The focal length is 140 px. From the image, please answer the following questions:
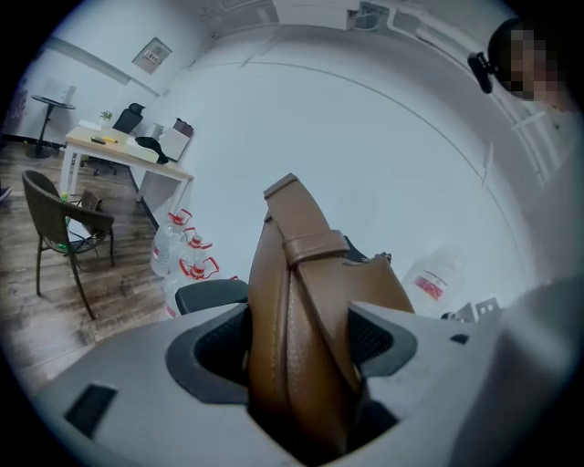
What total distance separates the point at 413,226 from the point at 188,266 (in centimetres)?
124.7

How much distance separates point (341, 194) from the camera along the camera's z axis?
75.6cm

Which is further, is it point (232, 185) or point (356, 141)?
point (232, 185)

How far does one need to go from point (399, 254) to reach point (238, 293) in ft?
2.807

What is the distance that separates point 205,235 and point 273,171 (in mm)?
683

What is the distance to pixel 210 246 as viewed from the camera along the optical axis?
0.817 m

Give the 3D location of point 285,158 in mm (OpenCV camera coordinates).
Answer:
(-61, -487, 813)

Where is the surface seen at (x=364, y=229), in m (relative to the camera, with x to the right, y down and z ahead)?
(0.400, -0.027, 0.738)

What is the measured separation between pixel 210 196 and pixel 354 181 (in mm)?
1014

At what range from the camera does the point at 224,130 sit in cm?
90.5

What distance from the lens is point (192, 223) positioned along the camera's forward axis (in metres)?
0.941

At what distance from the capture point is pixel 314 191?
785mm

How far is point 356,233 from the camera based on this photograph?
74.8 cm

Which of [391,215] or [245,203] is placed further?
[245,203]

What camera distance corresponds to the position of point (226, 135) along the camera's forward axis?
901mm

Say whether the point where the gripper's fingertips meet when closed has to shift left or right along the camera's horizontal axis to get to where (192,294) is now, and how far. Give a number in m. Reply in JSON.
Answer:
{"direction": "left", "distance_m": 0.233}

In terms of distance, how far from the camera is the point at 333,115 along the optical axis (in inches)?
29.14

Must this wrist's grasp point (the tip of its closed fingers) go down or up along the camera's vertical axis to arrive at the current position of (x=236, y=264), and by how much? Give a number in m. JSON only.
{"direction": "down", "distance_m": 0.158}

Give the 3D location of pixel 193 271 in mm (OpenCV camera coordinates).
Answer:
(-493, 183, 572)

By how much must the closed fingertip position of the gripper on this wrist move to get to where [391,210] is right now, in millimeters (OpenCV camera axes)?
(555, -193, 593)

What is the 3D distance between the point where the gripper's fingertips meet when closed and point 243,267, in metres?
0.857

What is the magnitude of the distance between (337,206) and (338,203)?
0.064 feet

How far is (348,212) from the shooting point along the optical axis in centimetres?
75.3

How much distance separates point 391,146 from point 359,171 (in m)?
0.304

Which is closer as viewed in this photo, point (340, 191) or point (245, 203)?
point (340, 191)
